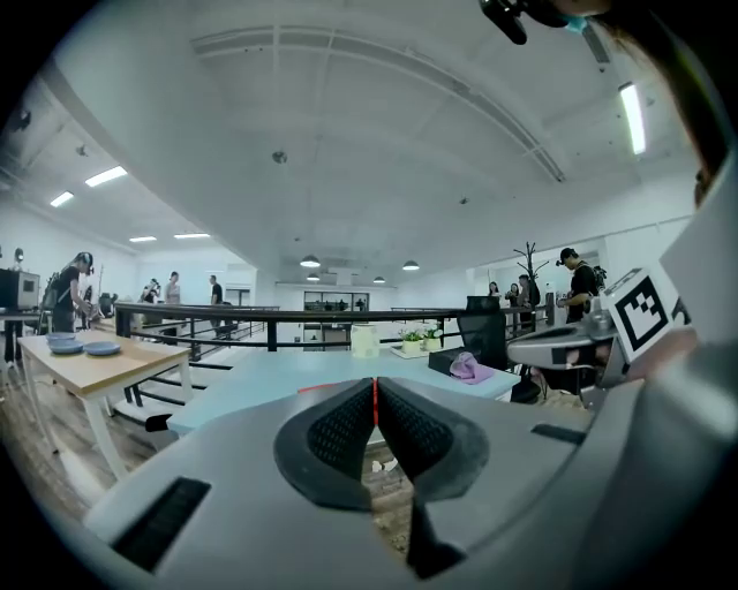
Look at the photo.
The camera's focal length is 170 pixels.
Q1. Range to the bag at <471, 368>? I need it in m. Roughly is fine. Tell me briefly.
A1. The bag at <471, 368> sits 0.6 m from the camera.

Q2. How far is the surface at <384, 175> from me, looking through this camera? I need it in m. Roughly is fine. Tell me briefly.
A2. The surface at <384, 175> has a depth from the camera of 2.9 m.

Q3. What depth does the camera see the surface at <378, 222> at? I need it in m. Roughly is fine. Tell me briefly.
A3. Seen from the camera, the surface at <378, 222> lies at a depth of 4.3 m.

